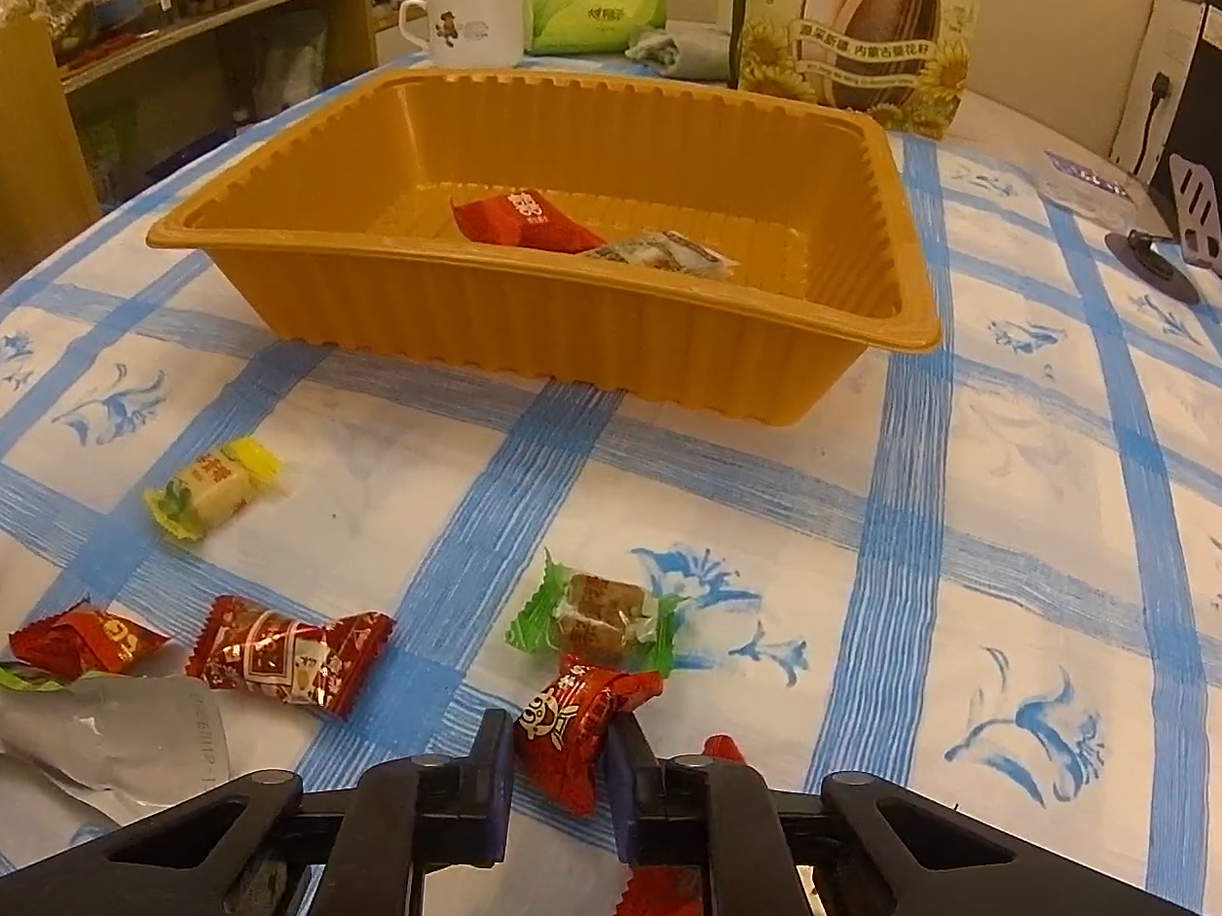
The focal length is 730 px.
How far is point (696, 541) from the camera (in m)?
0.217
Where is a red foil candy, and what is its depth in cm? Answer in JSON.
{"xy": [254, 647], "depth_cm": 17.6}
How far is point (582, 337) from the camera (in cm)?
23.3
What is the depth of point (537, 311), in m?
0.226
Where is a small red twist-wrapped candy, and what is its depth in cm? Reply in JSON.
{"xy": [562, 726], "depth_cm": 13.7}
